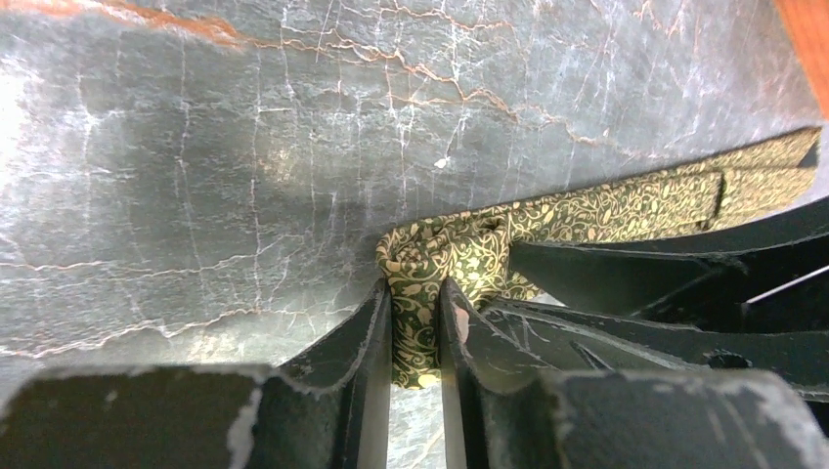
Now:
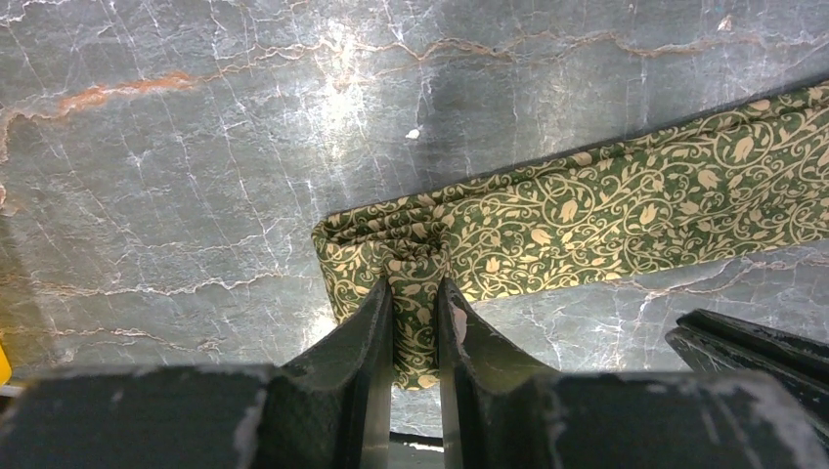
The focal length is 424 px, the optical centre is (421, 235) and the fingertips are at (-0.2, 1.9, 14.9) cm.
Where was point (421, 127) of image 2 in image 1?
[448, 158]
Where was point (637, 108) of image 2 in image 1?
[565, 175]
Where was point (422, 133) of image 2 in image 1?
[448, 164]
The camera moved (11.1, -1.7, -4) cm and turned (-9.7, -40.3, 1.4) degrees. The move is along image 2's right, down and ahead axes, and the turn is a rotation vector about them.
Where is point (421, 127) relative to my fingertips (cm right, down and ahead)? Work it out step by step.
Match in image 1: (448, 158)
Lens distortion: small
Corrected for the turn = (448, 158) rotated by (9.7, 40.3, -1.4) degrees = (841, 24)
Disparity in x = 841 - 421 = 420 px
Pixels from centre = 841 - 421 = 420 px
Depth = (focal length · move right - pixels from centre · move ahead) / disparity = (424 · 11.1 - 420 · (-4)) / 420 = (4706.4 - (-1680)) / 420 = 6386.4 / 420 = 15.2 cm
Right of the camera = (x - centre x) · depth / focal length = (421 - 421) · 15.2 / 424 = 0.0 cm
Down from the camera = (y - centre y) · depth / focal length = (127 - 235) · 15.2 / 424 = -3.9 cm
From the fingertips = (right, down, depth) - fingertips = (0.0, -3.9, 15.2) - (-0.2, 1.9, 14.9) = (0.2, -5.8, 0.3) cm
Would the fingertips close on that exact spot? no
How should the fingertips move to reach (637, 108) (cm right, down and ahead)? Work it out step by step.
Match in image 1: (565, 175)
Lens distortion: small
Corrected for the turn = (565, 175) rotated by (9.7, 40.3, -1.4) degrees = (1161, -7)
Disparity in x = 1161 - 637 = 524 px
Pixels from centre = 1161 - 421 = 740 px
Depth = (focal length · move right - pixels from centre · move ahead) / disparity = (424 · 11.1 - 740 · (-4)) / 524 = (4706.4 - (-2960)) / 524 = 7666.4 / 524 = 14.6 cm
Right of the camera = (x - centre x) · depth / focal length = (637 - 421) · 14.6 / 424 = 7.4 cm
Down from the camera = (y - centre y) · depth / focal length = (108 - 235) · 14.6 / 424 = -4.4 cm
From the fingertips = (right, down, depth) - fingertips = (7.4, -4.4, 14.6) - (-0.2, 1.9, 14.9) = (7.6, -6.3, -0.3) cm
Would the fingertips close on that exact spot? no
